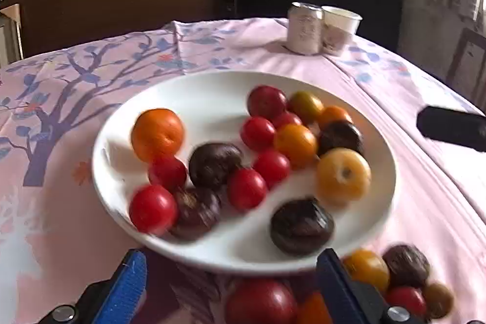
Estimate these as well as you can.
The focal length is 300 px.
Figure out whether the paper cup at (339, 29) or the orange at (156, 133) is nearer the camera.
orange
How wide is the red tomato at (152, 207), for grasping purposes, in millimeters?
29
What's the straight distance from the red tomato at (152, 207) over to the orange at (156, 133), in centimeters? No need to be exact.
9
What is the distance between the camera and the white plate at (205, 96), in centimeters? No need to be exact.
32
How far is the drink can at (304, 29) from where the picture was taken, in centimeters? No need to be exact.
47
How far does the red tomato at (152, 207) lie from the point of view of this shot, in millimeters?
169
